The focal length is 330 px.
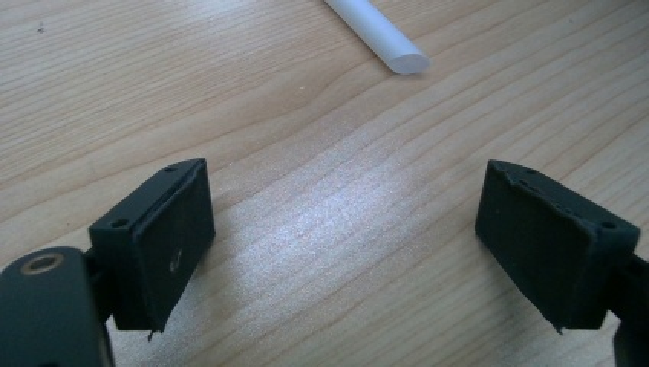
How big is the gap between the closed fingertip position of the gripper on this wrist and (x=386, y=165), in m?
0.014

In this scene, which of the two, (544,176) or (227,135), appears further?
(227,135)

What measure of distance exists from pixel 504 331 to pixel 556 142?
69mm

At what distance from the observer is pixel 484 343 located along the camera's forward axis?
0.090 m

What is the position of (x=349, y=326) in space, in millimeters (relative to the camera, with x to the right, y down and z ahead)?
(7, 39, 91)

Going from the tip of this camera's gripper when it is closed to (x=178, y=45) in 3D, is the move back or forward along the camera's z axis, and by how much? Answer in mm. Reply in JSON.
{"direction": "forward", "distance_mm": 21}

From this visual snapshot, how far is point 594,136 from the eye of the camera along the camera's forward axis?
11.8 cm

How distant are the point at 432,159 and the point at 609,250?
0.198ft

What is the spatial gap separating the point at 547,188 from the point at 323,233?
59mm

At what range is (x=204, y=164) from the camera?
0.283 ft

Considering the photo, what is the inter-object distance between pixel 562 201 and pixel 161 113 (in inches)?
4.82

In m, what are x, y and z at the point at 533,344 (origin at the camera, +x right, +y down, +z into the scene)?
(0.057, 0.044, 0.090)

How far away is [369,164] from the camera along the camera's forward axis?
11.2 centimetres

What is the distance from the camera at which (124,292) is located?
0.063 metres

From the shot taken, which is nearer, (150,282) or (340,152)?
(150,282)

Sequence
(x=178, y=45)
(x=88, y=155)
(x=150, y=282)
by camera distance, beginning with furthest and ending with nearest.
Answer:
(x=178, y=45) → (x=88, y=155) → (x=150, y=282)

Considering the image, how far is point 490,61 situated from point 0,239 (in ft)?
0.589

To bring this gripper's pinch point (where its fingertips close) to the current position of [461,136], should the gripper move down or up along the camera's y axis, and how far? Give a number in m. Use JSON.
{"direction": "up", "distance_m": 0.019}

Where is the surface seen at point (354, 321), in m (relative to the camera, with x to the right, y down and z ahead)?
(0.008, 0.038, 0.092)

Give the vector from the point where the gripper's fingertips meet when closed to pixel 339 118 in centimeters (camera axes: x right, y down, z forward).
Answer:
(-0.5, -2.5, 0.8)

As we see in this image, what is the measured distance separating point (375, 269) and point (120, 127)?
0.100 m

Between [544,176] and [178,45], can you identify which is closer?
[544,176]

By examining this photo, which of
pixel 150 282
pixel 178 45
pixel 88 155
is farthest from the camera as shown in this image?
pixel 178 45

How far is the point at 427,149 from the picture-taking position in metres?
0.115

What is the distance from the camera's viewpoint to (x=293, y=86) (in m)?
0.125

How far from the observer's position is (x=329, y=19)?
0.141 meters

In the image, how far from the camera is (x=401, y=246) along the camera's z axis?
0.330 ft
